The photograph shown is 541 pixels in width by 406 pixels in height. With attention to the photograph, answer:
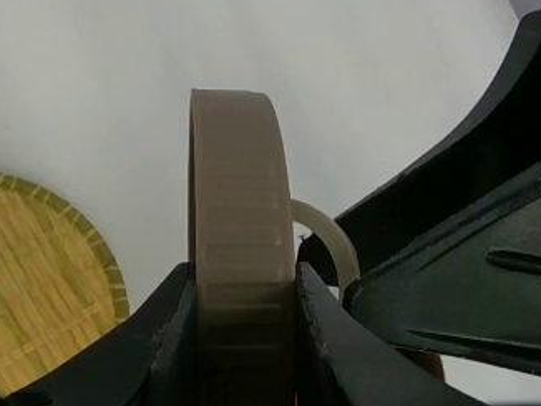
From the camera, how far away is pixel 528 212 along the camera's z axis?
0.491 feet

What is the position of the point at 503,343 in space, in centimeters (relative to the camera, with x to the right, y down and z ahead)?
(5.4, 3.3, 15.2)

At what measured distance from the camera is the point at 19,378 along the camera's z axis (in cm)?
36.8

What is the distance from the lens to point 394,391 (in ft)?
0.26

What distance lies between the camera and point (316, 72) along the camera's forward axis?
1.914 ft

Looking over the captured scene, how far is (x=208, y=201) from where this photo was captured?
133 millimetres

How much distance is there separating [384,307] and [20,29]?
15.40 inches

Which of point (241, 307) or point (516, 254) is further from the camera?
point (516, 254)

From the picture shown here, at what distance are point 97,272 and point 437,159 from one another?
26.5 cm

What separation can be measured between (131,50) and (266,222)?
39.2 cm

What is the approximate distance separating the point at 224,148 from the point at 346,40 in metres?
0.51

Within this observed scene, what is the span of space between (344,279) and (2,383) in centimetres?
26.2

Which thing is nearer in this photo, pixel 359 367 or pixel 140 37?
pixel 359 367

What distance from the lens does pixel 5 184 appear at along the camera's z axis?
38.9cm

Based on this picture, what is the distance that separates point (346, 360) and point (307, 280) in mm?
41

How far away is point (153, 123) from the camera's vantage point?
0.48 m

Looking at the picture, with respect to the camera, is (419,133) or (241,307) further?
(419,133)

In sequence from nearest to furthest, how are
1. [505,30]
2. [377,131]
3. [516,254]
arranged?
1. [516,254]
2. [377,131]
3. [505,30]

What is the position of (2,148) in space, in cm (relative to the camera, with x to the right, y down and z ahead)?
(-17.5, -3.6, 41.4)

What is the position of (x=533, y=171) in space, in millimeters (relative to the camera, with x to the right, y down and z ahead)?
(60, -7, 151)

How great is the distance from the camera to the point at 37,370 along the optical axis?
1.228 ft

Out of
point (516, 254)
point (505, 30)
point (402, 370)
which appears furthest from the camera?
point (505, 30)

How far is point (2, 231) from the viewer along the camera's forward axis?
15.23 inches
